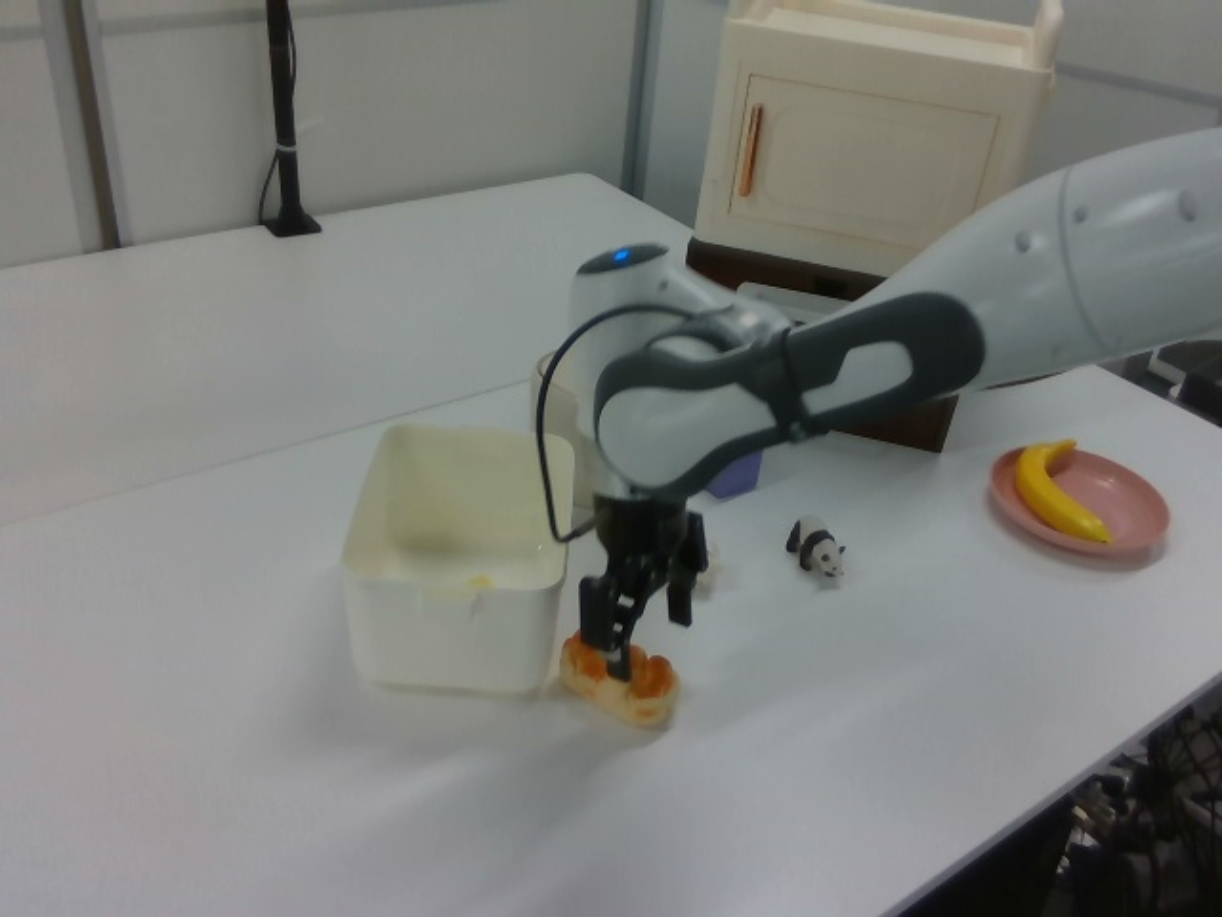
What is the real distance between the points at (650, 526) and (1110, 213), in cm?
41.5
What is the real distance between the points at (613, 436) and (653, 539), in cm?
18.5
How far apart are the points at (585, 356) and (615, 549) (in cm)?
16.4
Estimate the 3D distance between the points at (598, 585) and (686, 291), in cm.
24.1
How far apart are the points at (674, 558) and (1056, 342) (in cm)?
39.9
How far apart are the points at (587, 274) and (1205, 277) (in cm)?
39.3
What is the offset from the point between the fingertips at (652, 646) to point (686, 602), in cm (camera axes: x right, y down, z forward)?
3.0, -3.6, 1.5
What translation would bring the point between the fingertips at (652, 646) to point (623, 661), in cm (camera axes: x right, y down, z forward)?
-2.5, 0.5, -4.6
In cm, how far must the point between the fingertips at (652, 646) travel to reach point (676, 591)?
5.3
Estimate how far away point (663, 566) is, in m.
0.95
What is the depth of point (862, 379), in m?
0.65
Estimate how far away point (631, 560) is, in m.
0.92
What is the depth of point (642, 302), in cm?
80.8
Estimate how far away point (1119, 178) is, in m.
0.59
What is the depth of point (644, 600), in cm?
93.0
